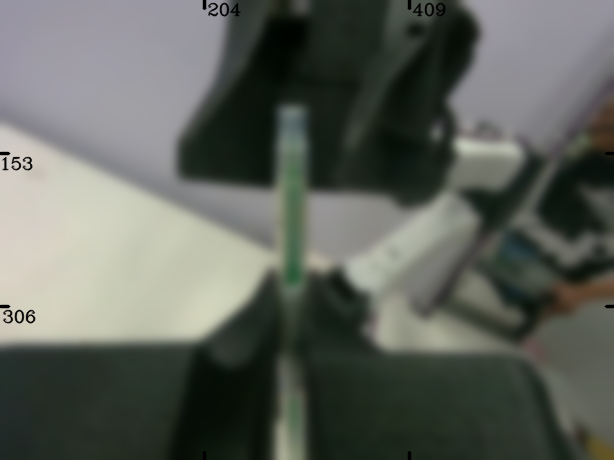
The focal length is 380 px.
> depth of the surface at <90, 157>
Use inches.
Estimated at 28.2 in.
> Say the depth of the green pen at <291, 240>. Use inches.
4.5 in, roughly.
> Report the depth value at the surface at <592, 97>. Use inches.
Close to 22.8 in.
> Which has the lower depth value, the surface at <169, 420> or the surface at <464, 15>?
The surface at <169, 420> is nearer.
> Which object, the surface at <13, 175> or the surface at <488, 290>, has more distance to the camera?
The surface at <488, 290> sits farther back.
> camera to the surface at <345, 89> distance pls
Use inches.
About 6.6 in from the camera.
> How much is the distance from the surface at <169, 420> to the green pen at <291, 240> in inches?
Roughly 3.4 in in a straight line.
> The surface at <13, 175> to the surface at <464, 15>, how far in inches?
Just about 25.5 in.
